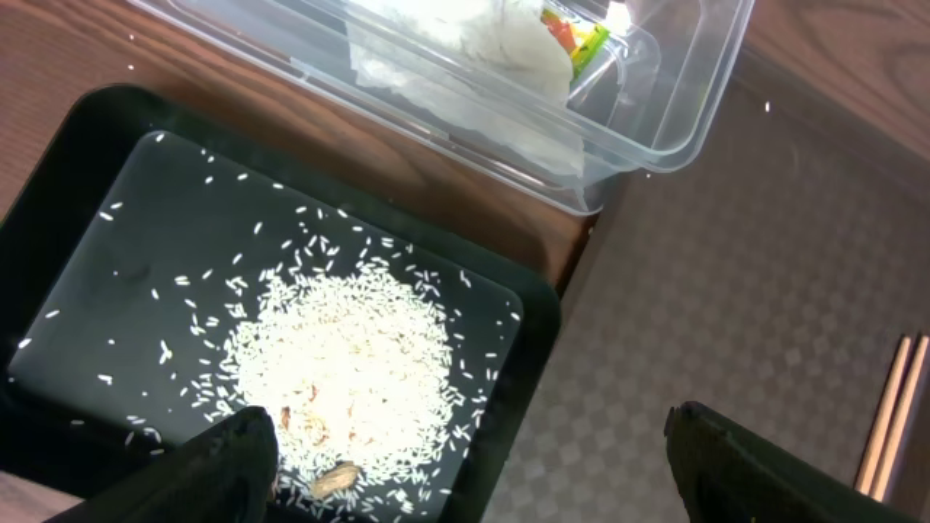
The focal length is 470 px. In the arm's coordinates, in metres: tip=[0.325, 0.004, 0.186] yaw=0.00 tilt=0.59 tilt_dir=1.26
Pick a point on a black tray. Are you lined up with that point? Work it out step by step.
Black tray: at (69, 456)
Where the gripper would land: (402, 351)
Error right in the picture ≈ -0.172 m
Error up in the picture ≈ -0.052 m
Picture right, in the arm's axes = (cos(yaw), sin(yaw)) = (cos(0.00), sin(0.00)) = (1.000, 0.000)
Picture up, in the arm's axes = (-sin(yaw), cos(yaw)) = (0.000, 1.000)
Move = error right · picture right + error up · picture up = -0.172 · (1.000, 0.000) + (-0.052) · (0.000, 1.000) = (-0.172, -0.052) m
Goal = tip + move = (0.325, 0.004) + (-0.172, -0.052) = (0.153, -0.048) m
Distance to move = √((-0.172)² + (-0.052)²) = 0.180 m
Lined up (within 0.02 m)? 0.180 ≥ 0.02, so no
